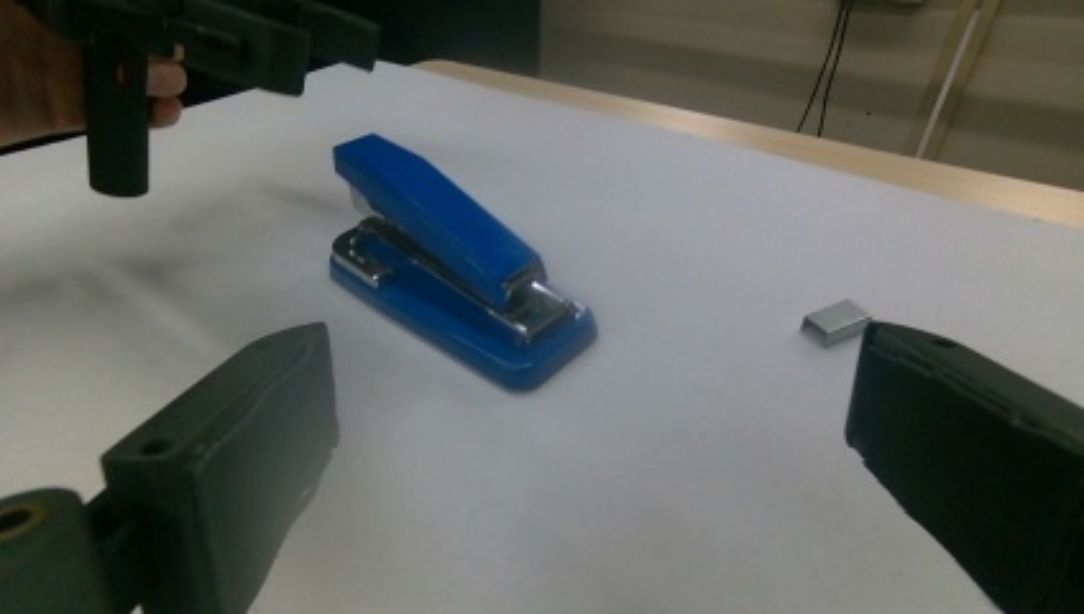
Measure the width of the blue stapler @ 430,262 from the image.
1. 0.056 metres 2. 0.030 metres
1.
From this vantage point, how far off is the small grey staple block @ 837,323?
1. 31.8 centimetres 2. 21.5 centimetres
2.
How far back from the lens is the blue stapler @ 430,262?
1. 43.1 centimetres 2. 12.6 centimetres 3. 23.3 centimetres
3.
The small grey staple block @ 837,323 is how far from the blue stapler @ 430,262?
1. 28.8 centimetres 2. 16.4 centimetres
2.
